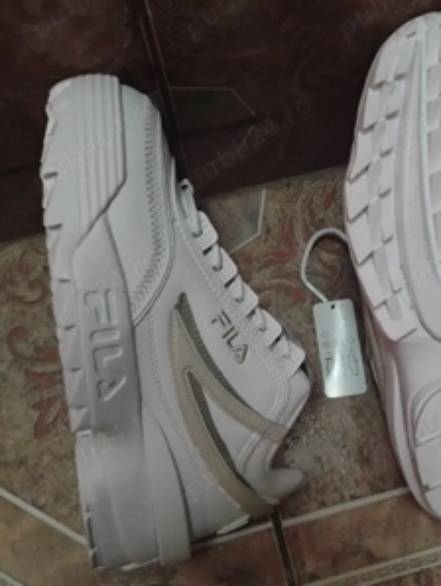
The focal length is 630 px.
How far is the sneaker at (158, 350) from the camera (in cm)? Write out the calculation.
Edge pixels: (110, 76), (179, 561)
Physical size across the line of sight ≈ 27.8 cm
Apparent size = √((179 - 110)² + (561 - 76)²) = 490 px
Depth = focal length · physical size / apparent size = 630 · 27.8 / 490 = 35.7 cm
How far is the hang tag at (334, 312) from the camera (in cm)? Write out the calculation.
Edge pixels: (319, 229), (343, 398)
Physical size across the line of sight ≈ 10.8 cm
Apparent size = √((343 - 319)² + (398 - 229)²) = 171 px
Depth = focal length · physical size / apparent size = 630 · 10.8 / 171 = 39.8 cm
